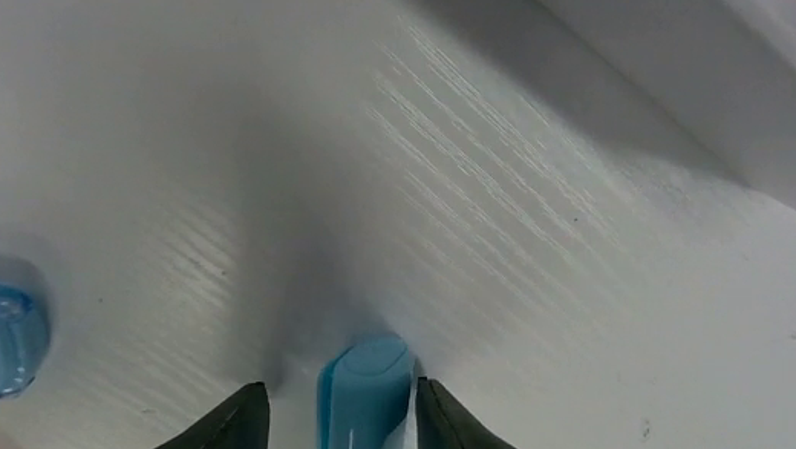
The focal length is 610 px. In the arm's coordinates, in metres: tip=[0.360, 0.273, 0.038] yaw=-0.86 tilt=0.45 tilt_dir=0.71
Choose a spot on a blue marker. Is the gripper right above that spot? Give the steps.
Blue marker: at (365, 386)
Spot straight below the gripper: (341, 392)
Gap right in the image ≈ 0.006 m
Gap up in the image ≈ 0.008 m
Image right, in the arm's axes = (cos(yaw), sin(yaw)) = (cos(-0.86), sin(-0.86)) = (0.652, -0.758)
Image up, in the arm's axes = (-sin(yaw), cos(yaw)) = (0.758, 0.652)
Move = gap right × image right + gap up × image up = 0.006 × (0.652, -0.758) + 0.008 × (0.758, 0.652) = (0.010, 0.001) m
New position = tip + move = (0.360, 0.273) + (0.010, 0.001) = (0.370, 0.274) m
Distance to move = √(0.010² + 0.001²) = 0.010 m
Lined up (within 0.02 m)? 0.010 < 0.02, so yes
